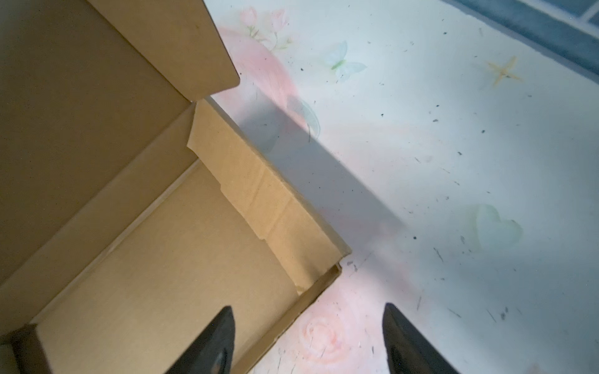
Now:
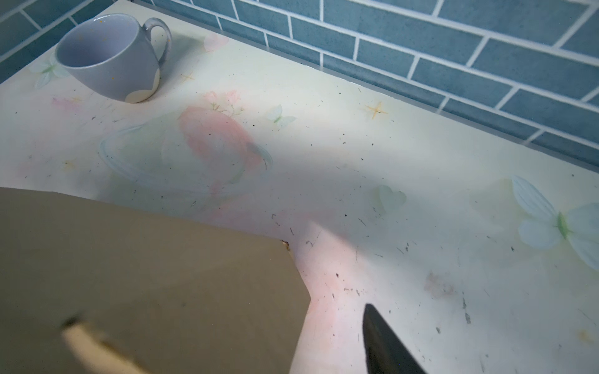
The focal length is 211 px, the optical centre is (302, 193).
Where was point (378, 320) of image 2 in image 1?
on the gripper
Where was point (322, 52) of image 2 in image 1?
out of view
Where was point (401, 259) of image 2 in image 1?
[489, 329]
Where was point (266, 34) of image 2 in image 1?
out of view
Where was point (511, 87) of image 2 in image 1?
out of view
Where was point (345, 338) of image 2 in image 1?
out of view
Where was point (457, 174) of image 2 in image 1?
out of view
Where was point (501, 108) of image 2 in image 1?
out of view
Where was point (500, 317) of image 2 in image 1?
out of view
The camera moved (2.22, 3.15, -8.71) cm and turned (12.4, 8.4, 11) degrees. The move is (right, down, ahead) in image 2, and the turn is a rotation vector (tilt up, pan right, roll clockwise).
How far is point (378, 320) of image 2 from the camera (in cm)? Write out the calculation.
Same point in image 1: it moves with the camera, so can't triangulate
Depth by eye ≈ 8.2 cm
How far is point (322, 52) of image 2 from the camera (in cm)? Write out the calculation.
Same point in image 1: out of view, so can't triangulate
Depth by eye ≈ 38.3 cm
